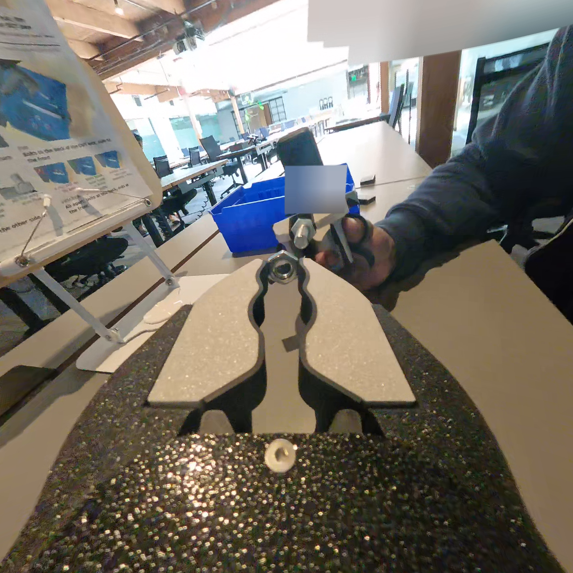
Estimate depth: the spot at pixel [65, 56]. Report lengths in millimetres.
331 mm
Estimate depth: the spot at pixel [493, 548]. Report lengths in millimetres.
39 mm
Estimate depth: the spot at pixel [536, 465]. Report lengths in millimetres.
163 mm
